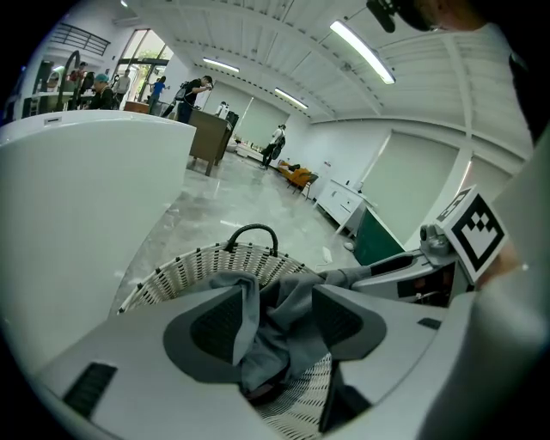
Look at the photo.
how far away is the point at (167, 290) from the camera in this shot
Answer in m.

0.180

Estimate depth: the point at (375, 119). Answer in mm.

2256

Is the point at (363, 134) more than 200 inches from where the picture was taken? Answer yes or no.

No

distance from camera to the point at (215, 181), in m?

1.509

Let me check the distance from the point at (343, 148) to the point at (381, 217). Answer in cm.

217.3

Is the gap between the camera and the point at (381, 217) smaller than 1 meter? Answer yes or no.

No

